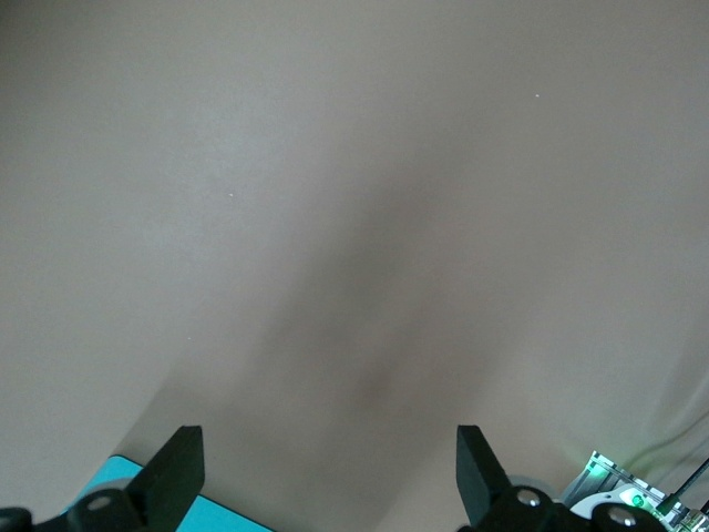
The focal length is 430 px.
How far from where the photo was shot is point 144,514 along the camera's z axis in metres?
0.112

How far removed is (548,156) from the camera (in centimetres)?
52.4

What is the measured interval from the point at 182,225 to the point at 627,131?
1.805 feet

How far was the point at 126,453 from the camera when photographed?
49.0 cm

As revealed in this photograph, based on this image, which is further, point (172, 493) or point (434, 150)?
point (434, 150)

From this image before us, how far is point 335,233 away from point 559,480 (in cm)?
48.5

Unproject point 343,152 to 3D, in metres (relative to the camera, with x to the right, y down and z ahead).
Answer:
(-0.015, -0.132, 0.478)

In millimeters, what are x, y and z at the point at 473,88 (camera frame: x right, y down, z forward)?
(133, -210, 492)

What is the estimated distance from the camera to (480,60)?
48.8 cm

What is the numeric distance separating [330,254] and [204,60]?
0.789ft

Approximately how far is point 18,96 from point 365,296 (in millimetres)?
403

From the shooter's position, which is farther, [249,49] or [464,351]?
[464,351]

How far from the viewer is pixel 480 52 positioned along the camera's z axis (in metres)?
0.487

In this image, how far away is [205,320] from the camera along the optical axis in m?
0.481

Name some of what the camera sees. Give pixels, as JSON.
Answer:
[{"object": "tray", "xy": [215, 518]}]

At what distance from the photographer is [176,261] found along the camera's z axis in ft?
1.524

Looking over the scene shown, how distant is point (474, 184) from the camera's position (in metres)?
0.512

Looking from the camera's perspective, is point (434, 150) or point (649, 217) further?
point (649, 217)
